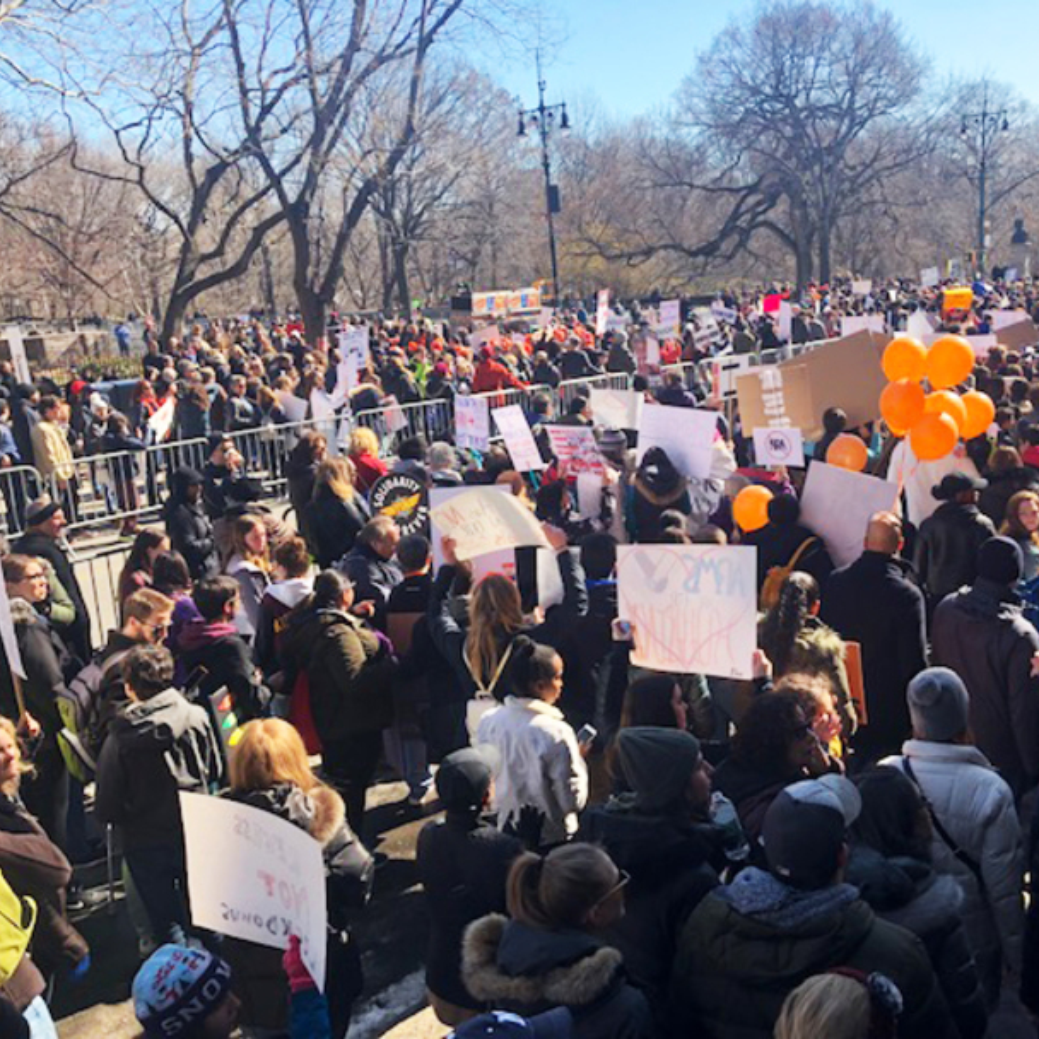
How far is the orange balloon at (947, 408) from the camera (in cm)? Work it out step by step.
Edge pixels: (926, 395), (966, 416)
Real size ≈ 29.9 cm
Apparent size = √((966 − 926)² + (416 − 395)²) = 45 px
Focal length ≈ 1240 px
Depth = focal length × real size ÷ apparent size = 1240 × 29.9 ÷ 45 = 823.9 cm
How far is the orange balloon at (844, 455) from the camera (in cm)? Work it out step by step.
Edge pixels: (825, 452), (868, 452)
Real size ≈ 30.5 cm
Apparent size = 868 − 825 = 43 px
Depth = focal length × real size ÷ apparent size = 1240 × 30.5 ÷ 43 = 879.5 cm
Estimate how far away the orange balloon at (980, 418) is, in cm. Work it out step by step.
Edge pixels: (970, 389), (971, 439)
Real size ≈ 34.7 cm
Apparent size = √((971 − 970)² + (439 − 389)²) = 50 px
Depth = focal length × real size ÷ apparent size = 1240 × 34.7 ÷ 50 = 860.6 cm
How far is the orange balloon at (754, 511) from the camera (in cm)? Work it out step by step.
Edge pixels: (751, 484), (751, 532)
Real size ≈ 29.0 cm
Apparent size = 532 − 484 = 48 px
Depth = focal length × real size ÷ apparent size = 1240 × 29.0 ÷ 48 = 749.2 cm
